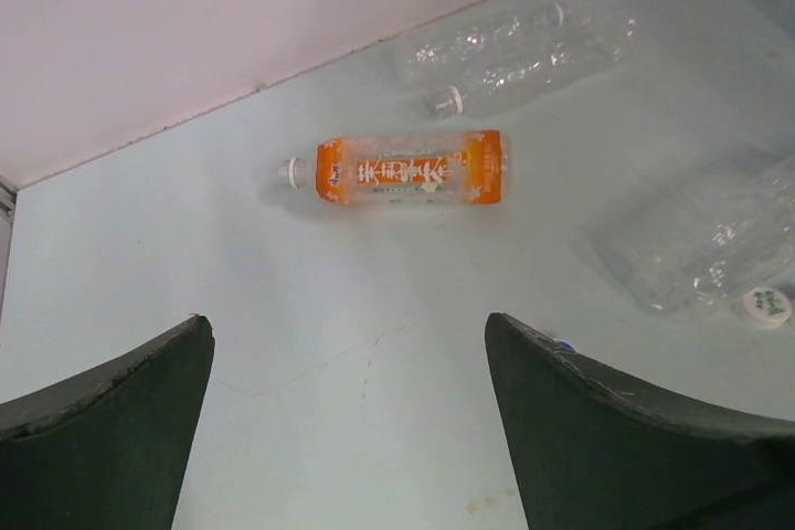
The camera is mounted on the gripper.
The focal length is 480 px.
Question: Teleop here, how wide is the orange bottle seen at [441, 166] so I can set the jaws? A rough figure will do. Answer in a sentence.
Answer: My estimate is 0.06m.

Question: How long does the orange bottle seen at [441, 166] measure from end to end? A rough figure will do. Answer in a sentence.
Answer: My estimate is 0.21m.

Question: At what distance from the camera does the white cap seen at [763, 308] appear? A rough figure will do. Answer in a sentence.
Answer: I'd estimate 0.34m.

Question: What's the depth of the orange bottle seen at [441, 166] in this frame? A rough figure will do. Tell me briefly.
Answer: Roughly 0.42m.

